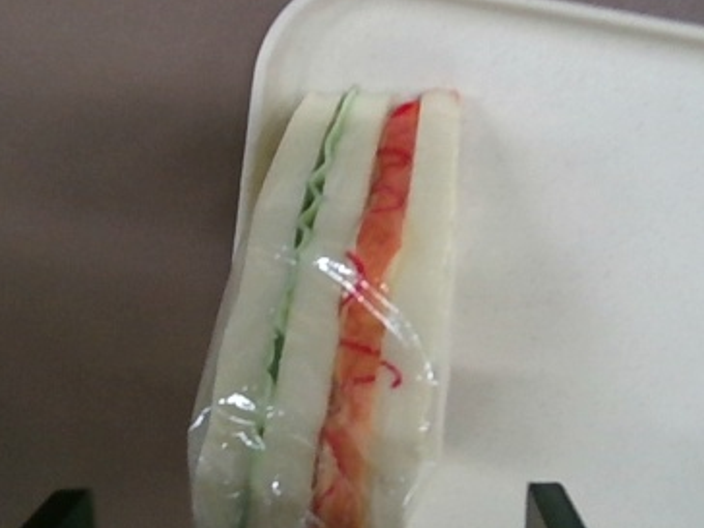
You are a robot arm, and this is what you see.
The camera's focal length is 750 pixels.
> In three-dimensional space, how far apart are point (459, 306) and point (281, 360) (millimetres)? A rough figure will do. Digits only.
91
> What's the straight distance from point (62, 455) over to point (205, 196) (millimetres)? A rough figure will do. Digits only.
111
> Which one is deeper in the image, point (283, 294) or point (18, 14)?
point (18, 14)
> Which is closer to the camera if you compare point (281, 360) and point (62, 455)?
point (281, 360)
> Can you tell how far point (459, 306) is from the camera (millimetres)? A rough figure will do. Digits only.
235
